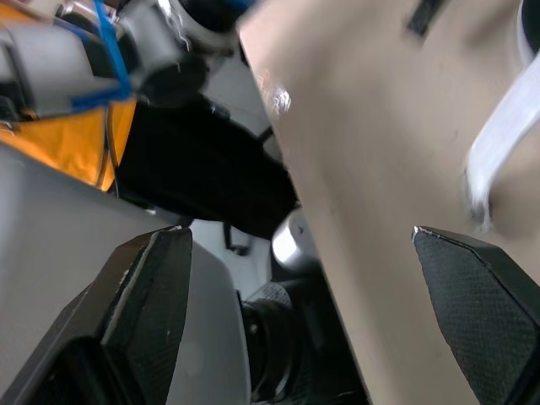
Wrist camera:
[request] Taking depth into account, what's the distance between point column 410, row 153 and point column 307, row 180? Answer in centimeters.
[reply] 7.9
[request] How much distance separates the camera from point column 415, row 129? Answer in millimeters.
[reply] 195
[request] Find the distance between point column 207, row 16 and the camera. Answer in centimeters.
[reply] 22.4
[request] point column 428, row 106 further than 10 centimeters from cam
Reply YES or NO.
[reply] YES
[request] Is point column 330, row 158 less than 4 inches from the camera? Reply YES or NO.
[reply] NO
